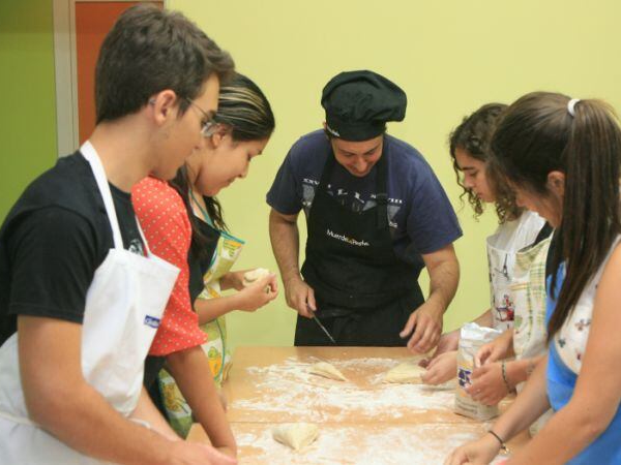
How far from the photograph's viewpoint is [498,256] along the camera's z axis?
89.2 inches

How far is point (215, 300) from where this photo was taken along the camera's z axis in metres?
1.98

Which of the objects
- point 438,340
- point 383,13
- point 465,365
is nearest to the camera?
point 465,365

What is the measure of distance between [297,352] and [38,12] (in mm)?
2831

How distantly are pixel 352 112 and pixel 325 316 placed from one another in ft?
2.61

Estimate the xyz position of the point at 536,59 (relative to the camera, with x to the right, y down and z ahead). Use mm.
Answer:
(1038, -796, 3445)

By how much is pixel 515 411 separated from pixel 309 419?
53cm

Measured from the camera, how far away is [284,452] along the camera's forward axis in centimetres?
173

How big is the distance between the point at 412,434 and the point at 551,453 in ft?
1.67

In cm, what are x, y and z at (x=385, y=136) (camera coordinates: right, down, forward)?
(27, -34, 271)

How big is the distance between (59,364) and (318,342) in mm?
1774

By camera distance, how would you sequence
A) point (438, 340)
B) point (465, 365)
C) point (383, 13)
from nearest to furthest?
point (465, 365) < point (438, 340) < point (383, 13)

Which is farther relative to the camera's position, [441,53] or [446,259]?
[441,53]

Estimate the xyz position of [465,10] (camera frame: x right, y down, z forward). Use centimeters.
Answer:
(70, -101, 341)

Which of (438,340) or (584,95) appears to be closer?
(438,340)

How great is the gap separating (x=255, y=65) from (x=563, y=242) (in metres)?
2.32

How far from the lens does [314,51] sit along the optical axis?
3.44 metres

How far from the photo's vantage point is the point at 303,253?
11.8 feet

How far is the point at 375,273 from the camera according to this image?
8.97 feet

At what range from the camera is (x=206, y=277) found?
78.8 inches

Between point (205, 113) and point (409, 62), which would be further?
point (409, 62)

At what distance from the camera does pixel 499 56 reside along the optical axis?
3448 mm

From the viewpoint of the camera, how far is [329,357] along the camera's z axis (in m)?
2.47
